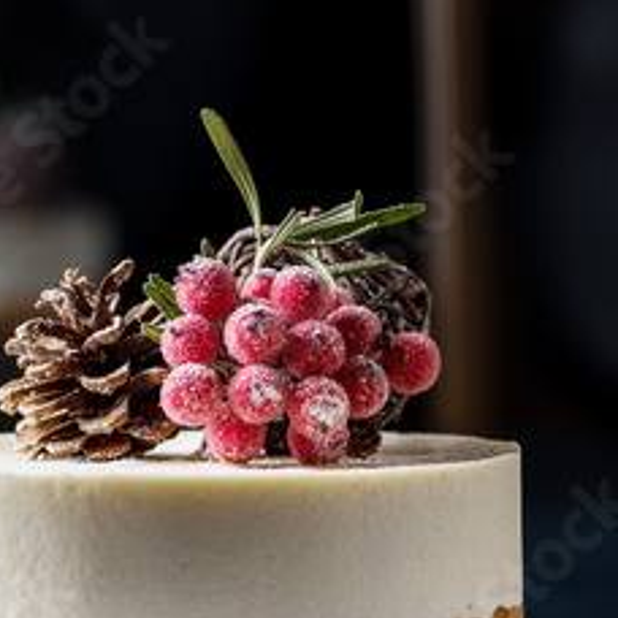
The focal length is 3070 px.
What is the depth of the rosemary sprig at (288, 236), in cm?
79.7
